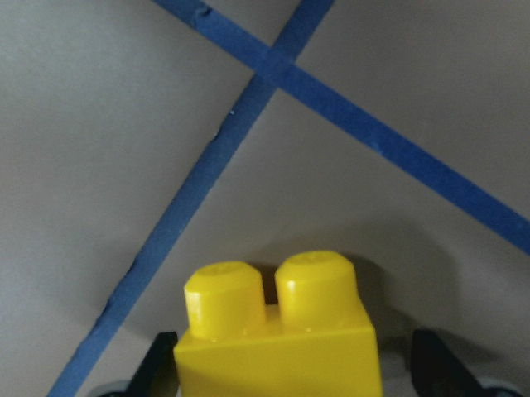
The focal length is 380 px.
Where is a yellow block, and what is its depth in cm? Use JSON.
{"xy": [308, 345], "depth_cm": 11.7}
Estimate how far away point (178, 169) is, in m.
0.147
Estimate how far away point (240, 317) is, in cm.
12.4
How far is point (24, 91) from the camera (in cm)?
14.9
